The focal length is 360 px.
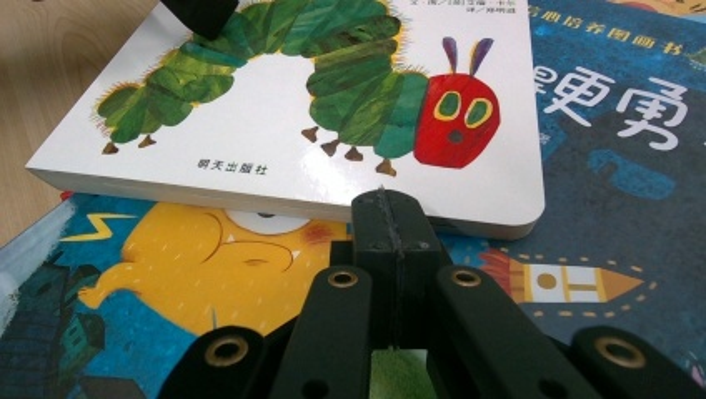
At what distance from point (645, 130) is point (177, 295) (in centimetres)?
16.5

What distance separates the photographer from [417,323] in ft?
0.24

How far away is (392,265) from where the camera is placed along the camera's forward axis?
0.07 meters

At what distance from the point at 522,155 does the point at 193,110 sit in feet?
0.36

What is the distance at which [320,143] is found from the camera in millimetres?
109

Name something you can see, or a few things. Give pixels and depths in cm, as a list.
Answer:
- dark blue book (615, 107): 13.0 cm
- yellow monster (207, 266): 11.8 cm
- green caterpillar (345, 105): 12.1 cm

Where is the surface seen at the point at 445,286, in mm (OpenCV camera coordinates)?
(17, 16, 65)

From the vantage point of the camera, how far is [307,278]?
111 millimetres

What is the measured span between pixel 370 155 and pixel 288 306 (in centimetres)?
5.1

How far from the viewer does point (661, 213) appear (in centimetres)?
10.7

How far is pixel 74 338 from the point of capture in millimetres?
111

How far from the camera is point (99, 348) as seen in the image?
108 millimetres

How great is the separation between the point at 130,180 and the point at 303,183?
0.05 m

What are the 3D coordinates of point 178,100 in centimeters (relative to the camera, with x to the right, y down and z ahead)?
(-6.5, -3.7, 13.4)

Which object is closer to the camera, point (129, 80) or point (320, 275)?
point (320, 275)

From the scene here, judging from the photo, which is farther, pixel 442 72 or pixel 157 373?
pixel 442 72

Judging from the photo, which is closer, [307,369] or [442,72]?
[307,369]

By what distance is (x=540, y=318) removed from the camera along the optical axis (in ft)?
0.32
